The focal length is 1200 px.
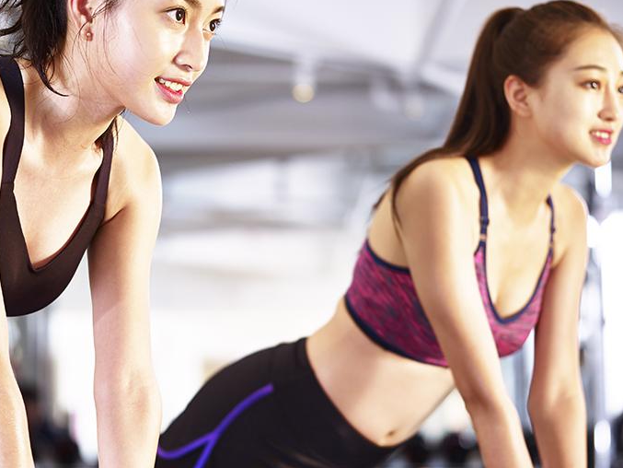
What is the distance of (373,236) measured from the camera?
235 centimetres

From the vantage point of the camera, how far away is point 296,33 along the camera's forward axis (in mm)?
6804

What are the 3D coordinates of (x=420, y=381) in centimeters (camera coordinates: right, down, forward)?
(22, 30, 241)

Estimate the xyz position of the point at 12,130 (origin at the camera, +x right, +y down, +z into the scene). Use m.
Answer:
(-0.40, -0.14, 1.58)

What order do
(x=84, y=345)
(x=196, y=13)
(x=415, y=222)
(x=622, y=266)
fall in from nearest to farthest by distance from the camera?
(x=196, y=13), (x=415, y=222), (x=622, y=266), (x=84, y=345)

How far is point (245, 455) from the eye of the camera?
241 centimetres

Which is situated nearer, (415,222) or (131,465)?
(131,465)

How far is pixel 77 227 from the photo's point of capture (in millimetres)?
1724

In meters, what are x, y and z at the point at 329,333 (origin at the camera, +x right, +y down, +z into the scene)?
(0.04, 0.20, 2.44)

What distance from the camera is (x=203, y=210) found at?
11.9 m

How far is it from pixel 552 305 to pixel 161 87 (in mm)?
1065

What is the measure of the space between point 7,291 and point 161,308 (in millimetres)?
12086

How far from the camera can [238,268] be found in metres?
14.2

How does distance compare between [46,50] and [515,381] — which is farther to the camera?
[515,381]

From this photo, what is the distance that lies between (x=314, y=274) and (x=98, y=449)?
12383 millimetres

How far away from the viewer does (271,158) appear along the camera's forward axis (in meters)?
9.85

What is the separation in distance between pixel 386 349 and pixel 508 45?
24.7 inches

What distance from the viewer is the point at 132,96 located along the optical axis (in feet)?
5.10

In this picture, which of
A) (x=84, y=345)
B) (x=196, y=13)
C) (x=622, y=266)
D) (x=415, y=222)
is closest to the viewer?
(x=196, y=13)

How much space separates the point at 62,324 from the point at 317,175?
14.0ft

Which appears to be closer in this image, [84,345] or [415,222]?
[415,222]

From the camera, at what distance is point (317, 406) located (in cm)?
241

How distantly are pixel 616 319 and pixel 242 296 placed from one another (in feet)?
20.1
